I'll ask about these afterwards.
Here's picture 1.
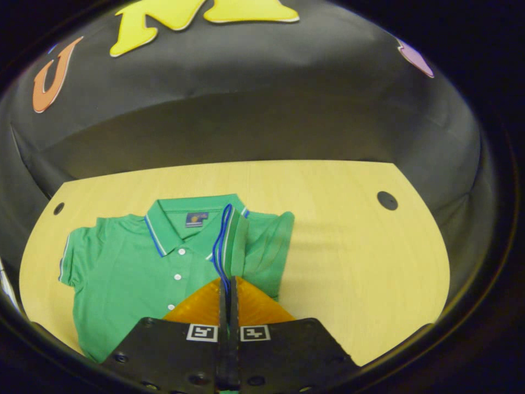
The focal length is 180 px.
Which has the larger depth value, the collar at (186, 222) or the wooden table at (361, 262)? The collar
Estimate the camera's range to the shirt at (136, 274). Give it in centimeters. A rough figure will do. 18 centimetres
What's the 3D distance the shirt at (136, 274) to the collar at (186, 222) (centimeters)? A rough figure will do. 12 centimetres
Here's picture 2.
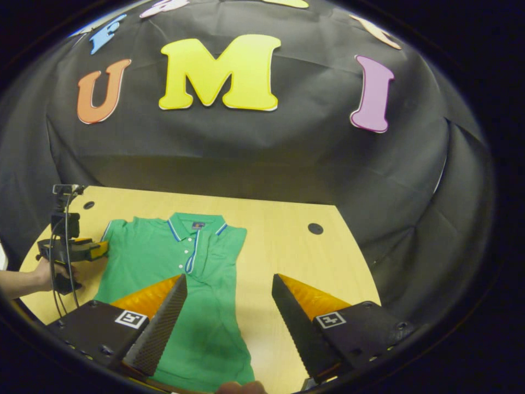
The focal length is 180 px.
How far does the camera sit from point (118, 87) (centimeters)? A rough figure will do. 31 centimetres
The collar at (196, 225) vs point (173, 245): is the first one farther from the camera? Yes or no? Yes
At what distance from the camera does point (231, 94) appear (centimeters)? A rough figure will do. 39 centimetres
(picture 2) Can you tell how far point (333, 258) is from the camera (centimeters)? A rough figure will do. 45 centimetres
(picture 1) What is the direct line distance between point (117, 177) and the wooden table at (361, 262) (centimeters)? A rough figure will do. 57 centimetres
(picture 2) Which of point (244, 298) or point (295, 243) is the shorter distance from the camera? Point (244, 298)
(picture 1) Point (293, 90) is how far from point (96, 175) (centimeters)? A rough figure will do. 57 centimetres
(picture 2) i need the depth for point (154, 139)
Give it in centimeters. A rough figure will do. 45 centimetres
